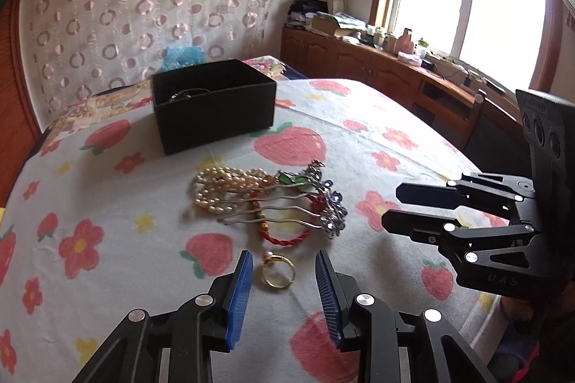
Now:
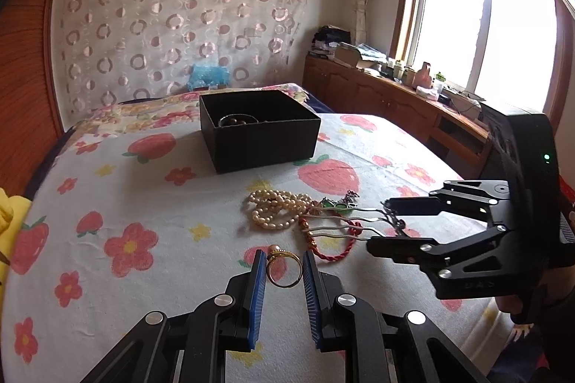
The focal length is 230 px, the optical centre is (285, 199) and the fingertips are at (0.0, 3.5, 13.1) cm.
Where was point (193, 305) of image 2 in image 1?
[144, 303]
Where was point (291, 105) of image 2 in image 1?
[248, 72]
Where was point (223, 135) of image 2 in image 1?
[166, 112]
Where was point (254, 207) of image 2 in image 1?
[201, 189]
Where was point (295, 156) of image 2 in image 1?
[251, 126]
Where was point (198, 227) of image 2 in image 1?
[142, 217]
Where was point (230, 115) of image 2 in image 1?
[184, 91]
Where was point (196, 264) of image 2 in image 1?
[140, 259]
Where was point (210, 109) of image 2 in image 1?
[158, 87]
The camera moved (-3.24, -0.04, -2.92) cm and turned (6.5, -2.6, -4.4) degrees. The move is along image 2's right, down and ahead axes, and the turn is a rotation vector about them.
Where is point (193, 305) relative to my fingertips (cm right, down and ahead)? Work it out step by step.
Same point in image 1: (144, 303)
Lens distortion: too large to triangulate
Estimated depth ≈ 13.7 cm
Right of the camera ≈ -6.3 cm
Down from the camera ≈ 7.3 cm
Offset = (right, down, depth) − fingertips = (-6.3, 7.3, 13.7) − (0.0, 3.5, 13.1) = (-6.3, 3.8, 0.6) cm
Between the fingers? no
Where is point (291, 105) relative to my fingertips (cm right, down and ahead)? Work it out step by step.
Same point in image 1: (248, 72)
Lens distortion: too large to triangulate
Estimated depth ≈ 30.9 cm
Right of the camera ≈ 1.0 cm
Down from the camera ≈ -13.4 cm
Offset = (right, down, depth) − fingertips = (1.0, -13.4, 30.9) − (0.0, 3.5, 13.1) = (1.0, -16.9, 17.8) cm
Between the fingers? no
